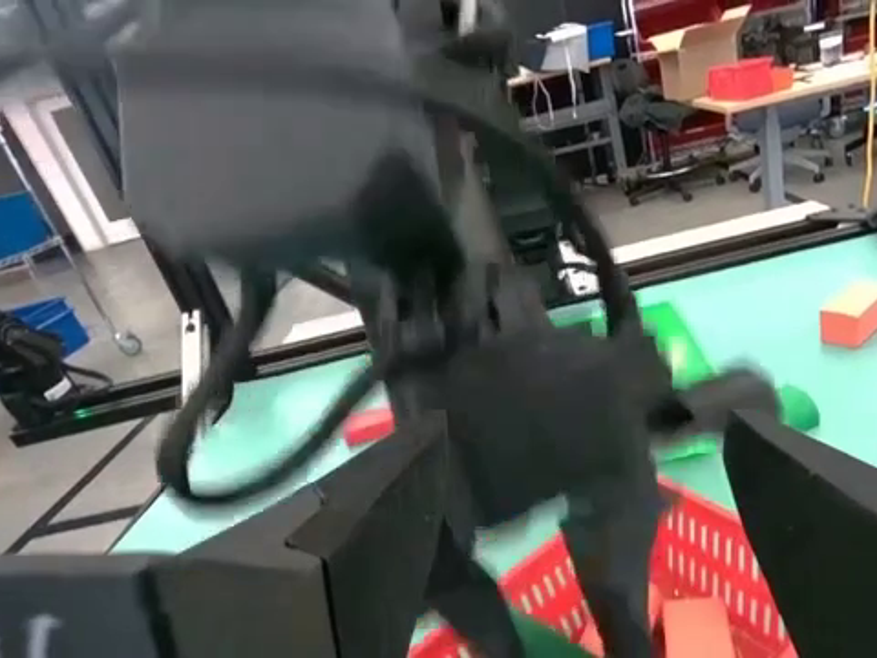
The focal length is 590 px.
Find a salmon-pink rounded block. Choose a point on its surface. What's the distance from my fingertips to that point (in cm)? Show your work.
Where the fingertips would meet: pixel (586, 431), depth ≈ 10.9 cm
Salmon-pink rounded block: pixel (857, 313), depth ≈ 45.0 cm
Forward = object depth − fingertip depth = 45.0 − 10.9 = 34.1 cm
Right of the fingertips ≈ 24.2 cm
Down from the fingertips ≈ -3.2 cm
Total distance = √(forward² + right² + down²) = √(34.1² + 24.2² + (-3.2)²) = 41.9 cm
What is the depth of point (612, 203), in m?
4.03
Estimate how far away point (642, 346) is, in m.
0.13
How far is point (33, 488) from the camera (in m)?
2.41
